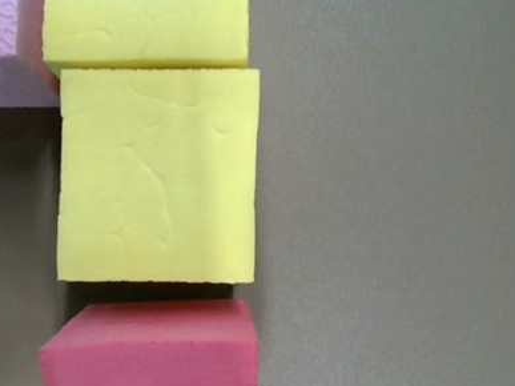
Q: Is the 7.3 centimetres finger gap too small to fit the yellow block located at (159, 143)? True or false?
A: False
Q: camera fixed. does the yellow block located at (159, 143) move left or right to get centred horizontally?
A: Right
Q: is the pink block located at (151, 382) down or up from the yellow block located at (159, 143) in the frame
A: Down
